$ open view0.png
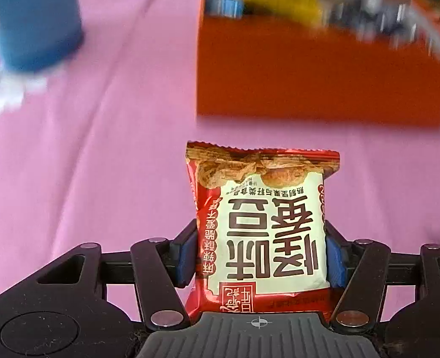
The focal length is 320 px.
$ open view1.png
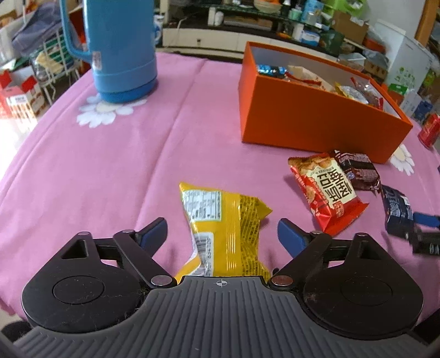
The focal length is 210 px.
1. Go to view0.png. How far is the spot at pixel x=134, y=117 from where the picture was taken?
27.6 cm
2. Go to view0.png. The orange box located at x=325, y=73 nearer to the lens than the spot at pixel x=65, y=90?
Yes
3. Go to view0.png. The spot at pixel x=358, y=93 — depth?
24.7 cm
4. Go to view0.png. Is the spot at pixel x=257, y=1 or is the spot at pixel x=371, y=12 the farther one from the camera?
The spot at pixel x=371, y=12
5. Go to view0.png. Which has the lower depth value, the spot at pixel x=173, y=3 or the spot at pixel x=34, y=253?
The spot at pixel x=34, y=253
